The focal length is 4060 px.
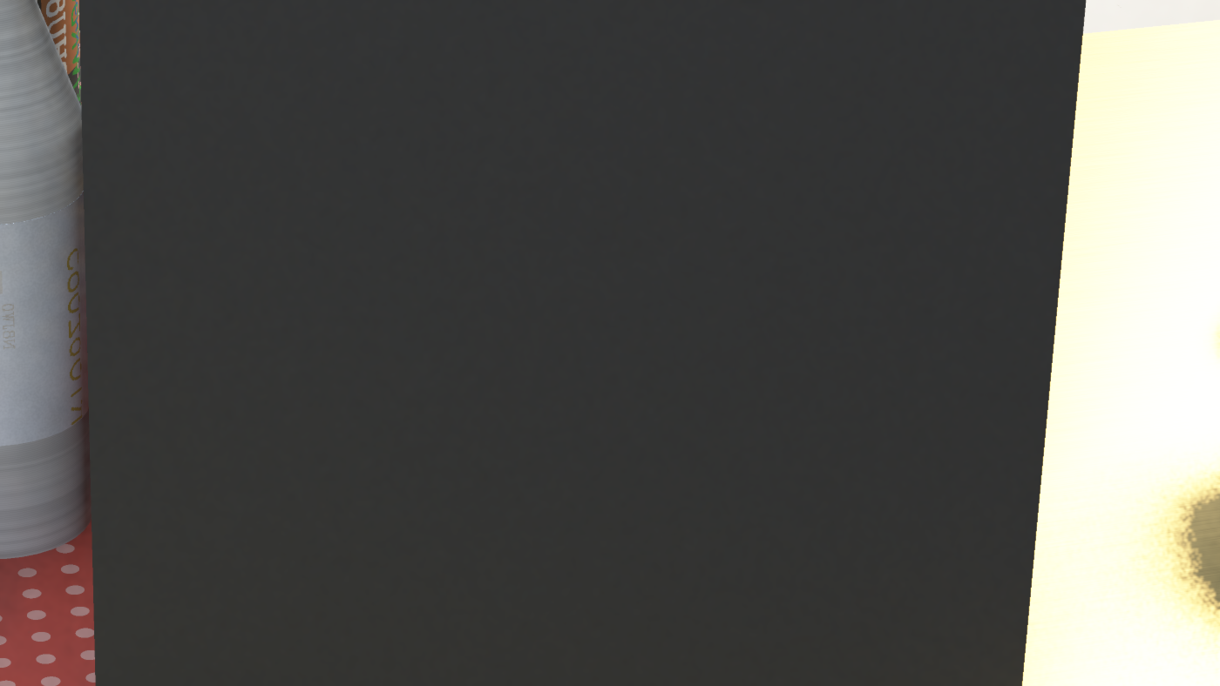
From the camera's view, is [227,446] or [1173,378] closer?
[227,446]

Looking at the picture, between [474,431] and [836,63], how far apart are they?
15.0 centimetres

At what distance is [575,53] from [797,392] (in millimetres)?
122

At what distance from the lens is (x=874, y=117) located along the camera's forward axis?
111.2cm

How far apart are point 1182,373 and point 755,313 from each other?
0.327 metres

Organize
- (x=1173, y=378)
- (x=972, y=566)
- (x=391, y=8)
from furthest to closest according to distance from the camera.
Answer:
(x=1173, y=378), (x=972, y=566), (x=391, y=8)

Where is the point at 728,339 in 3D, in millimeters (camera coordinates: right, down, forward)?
(33, -1, 1140)

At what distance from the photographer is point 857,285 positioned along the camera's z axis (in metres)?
1.134

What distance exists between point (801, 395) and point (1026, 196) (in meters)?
0.086

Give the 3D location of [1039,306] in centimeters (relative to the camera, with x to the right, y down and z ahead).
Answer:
(12.1, -1.0, 113.9)

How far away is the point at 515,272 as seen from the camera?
112.9 cm

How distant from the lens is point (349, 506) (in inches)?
45.64

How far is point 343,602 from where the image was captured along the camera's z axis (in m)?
1.173

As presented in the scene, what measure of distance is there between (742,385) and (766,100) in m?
0.087

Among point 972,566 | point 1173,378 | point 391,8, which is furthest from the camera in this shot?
point 1173,378

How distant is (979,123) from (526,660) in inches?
8.28

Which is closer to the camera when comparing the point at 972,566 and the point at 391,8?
the point at 391,8

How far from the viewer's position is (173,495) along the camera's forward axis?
115.6 cm

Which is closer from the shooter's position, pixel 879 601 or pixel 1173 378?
pixel 879 601

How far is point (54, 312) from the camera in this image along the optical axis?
4.075 ft

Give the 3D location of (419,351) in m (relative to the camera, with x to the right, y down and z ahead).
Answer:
(-0.053, 0.002, 1.138)

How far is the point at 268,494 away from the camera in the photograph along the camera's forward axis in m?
1.157

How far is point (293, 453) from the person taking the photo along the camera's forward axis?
1.151 m
